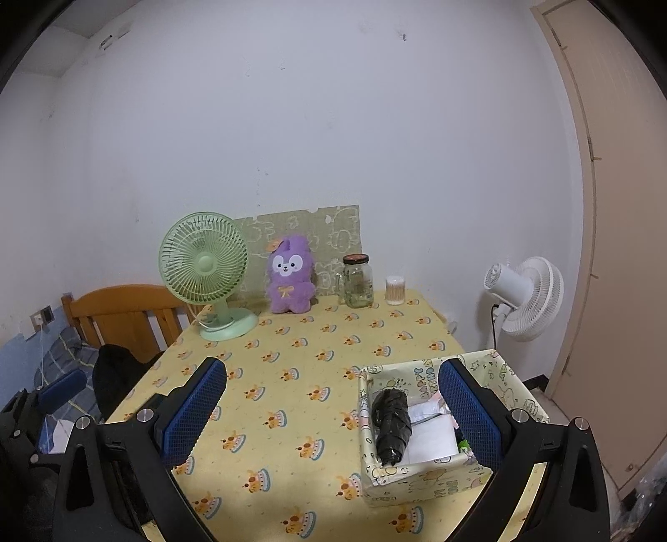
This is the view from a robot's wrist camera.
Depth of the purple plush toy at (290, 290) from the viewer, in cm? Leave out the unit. 70.7
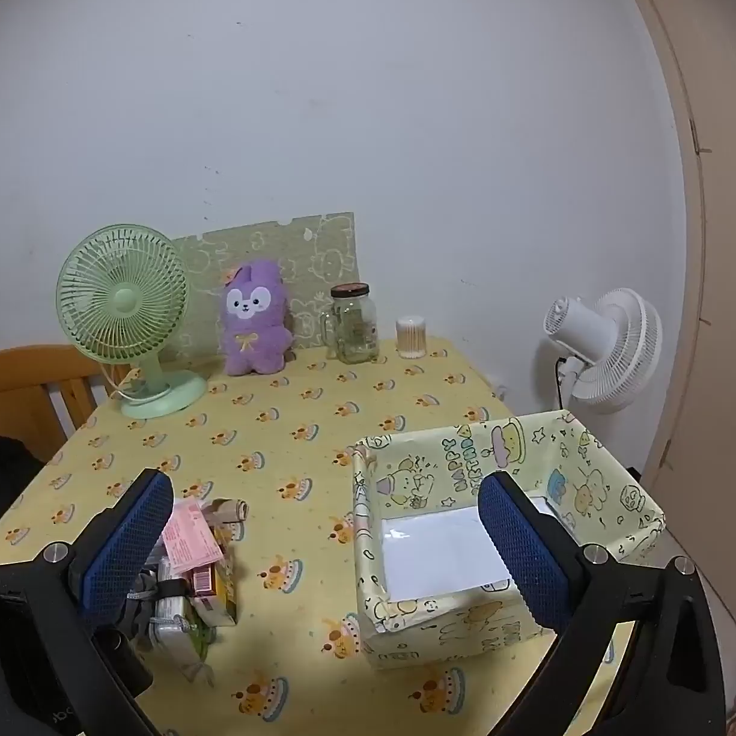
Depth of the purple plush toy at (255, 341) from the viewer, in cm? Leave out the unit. 67.7
